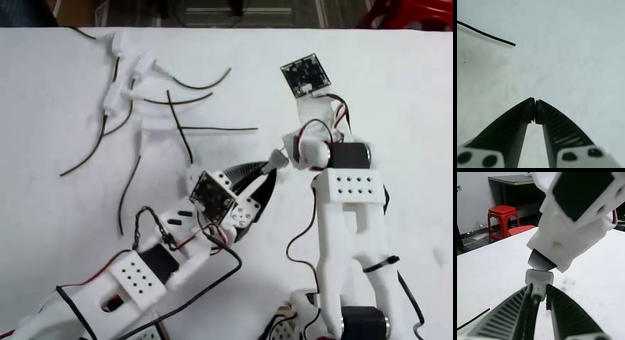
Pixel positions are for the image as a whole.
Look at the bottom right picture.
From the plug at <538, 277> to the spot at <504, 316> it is 0.043 meters.
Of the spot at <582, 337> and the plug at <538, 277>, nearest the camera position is the spot at <582, 337>.
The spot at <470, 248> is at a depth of 1.799 meters.
